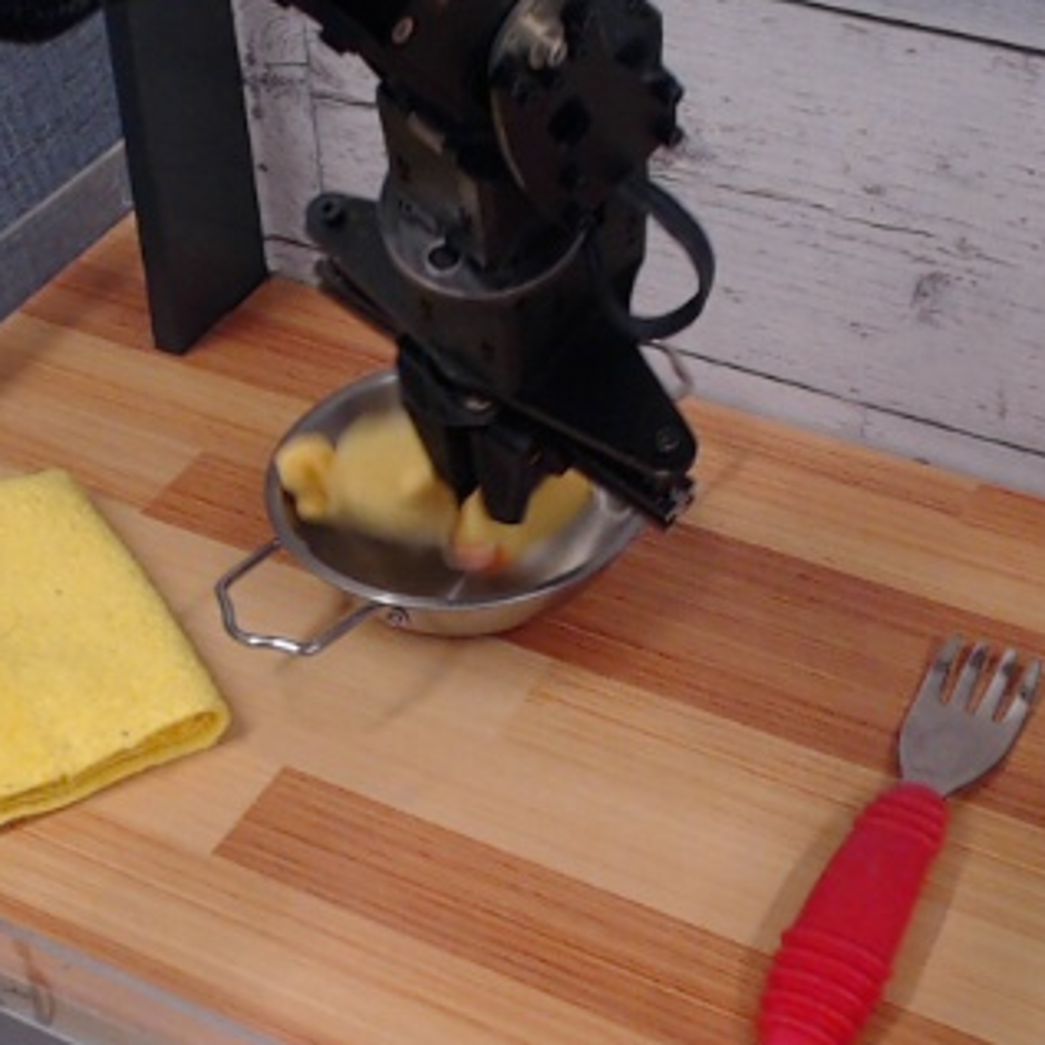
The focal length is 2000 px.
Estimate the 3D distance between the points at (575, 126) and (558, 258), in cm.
2.8
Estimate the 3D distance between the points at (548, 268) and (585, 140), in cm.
3.3
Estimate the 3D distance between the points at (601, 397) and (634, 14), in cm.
8.5
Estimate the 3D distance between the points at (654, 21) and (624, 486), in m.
0.11
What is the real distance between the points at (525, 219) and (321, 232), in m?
0.08
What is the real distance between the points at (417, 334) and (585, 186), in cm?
7.7
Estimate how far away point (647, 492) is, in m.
0.43
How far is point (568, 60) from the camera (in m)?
0.32
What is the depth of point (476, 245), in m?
0.37
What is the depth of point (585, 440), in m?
0.43
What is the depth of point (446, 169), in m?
0.35
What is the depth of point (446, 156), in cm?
34.8
